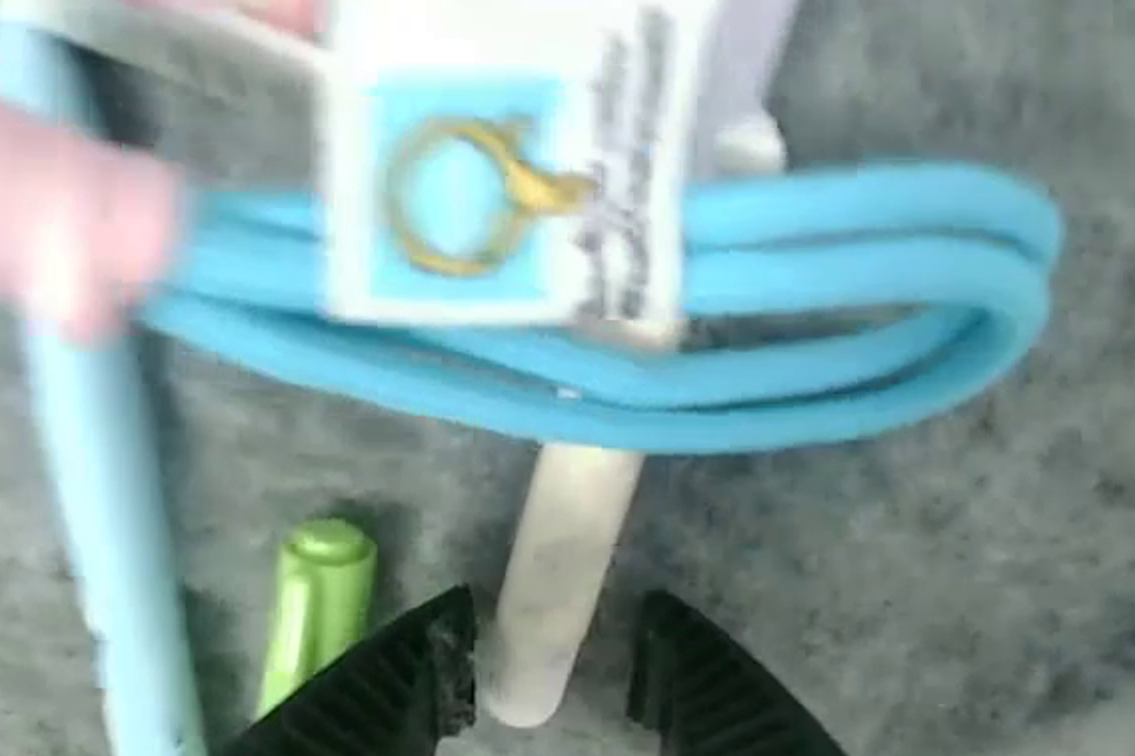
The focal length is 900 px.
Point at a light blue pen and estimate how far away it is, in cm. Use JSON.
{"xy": [98, 541], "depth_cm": 11.6}
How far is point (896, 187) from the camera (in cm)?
8.8
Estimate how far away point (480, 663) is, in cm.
13.0
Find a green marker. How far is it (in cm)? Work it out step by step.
Location: (306, 599)
Edges: (271, 612), (366, 624)
Size in the image = √((366 - 271)² + (624 - 612)²) = 96 px
True size ≈ 1.2 cm
Distance = focal length · true size / size in the image = 900 · 1.2 / 96 = 11.2 cm
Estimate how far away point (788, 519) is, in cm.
12.2
